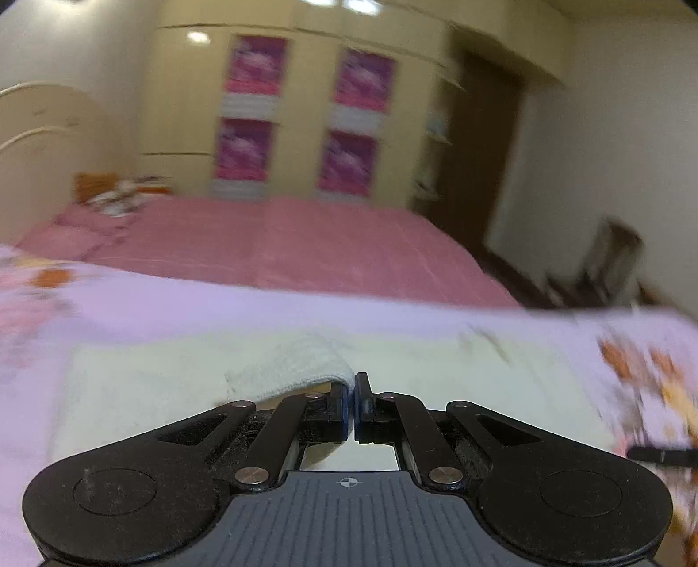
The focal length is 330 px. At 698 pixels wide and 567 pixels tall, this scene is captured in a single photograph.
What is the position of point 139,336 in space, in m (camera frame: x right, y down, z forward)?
(-0.176, 0.042, 0.236)

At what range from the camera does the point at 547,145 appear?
2569 mm

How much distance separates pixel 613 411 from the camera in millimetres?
261

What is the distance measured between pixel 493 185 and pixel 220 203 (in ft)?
8.66

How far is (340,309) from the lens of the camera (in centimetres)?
34.7

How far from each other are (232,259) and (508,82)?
3.11 m

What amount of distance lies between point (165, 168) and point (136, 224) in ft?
3.31

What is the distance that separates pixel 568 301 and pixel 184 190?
2879 millimetres

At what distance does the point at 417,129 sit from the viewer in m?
2.27

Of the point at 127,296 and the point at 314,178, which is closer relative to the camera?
the point at 127,296

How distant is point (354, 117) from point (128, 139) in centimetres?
156.5

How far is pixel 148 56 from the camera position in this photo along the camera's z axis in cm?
157.0

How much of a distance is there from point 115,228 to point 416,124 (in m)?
2.08

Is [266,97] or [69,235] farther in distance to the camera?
[266,97]

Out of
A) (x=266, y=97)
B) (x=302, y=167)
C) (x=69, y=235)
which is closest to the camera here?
(x=69, y=235)

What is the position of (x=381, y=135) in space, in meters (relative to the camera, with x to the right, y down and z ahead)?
(0.239, -1.088, 2.251)

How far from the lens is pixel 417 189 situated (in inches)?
101.90

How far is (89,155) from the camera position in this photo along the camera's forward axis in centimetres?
120.2

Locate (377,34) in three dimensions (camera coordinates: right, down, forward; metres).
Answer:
(0.196, -1.770, 1.855)

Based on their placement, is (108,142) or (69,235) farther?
(108,142)

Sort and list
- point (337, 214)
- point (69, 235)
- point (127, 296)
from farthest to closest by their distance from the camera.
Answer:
point (337, 214) → point (69, 235) → point (127, 296)

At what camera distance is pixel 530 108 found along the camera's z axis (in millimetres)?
2697

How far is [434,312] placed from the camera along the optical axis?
0.38 meters
